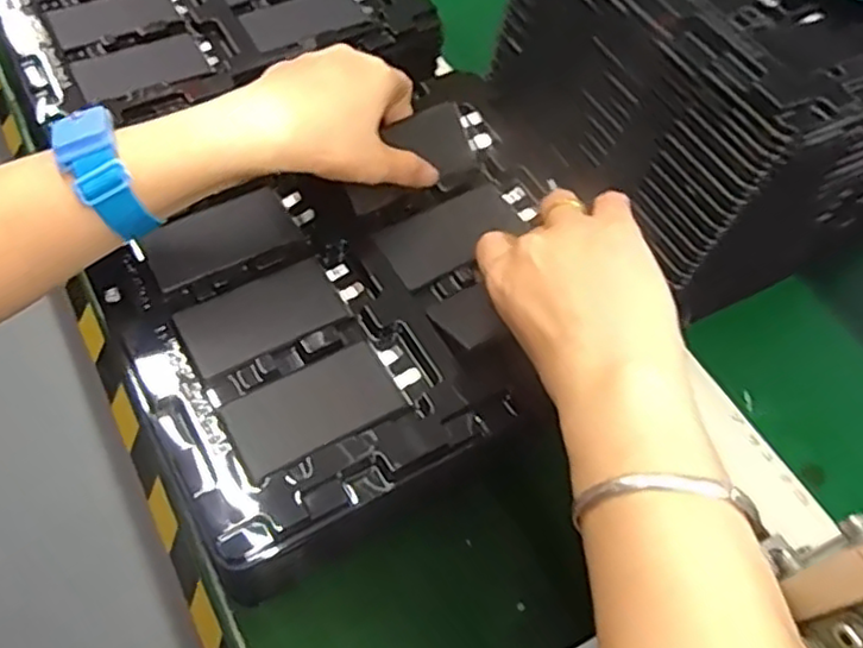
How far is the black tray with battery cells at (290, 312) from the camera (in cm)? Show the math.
Endpoints: (131, 392), (545, 186)
Real size ≈ 24.4 cm
Size in the image = √((545 − 131)² + (392 − 186)²) = 462 px
Focal length ≈ 760 px
Distance = focal length × real size ÷ size in the image = 760 × 24.4 ÷ 462 = 40.1 cm
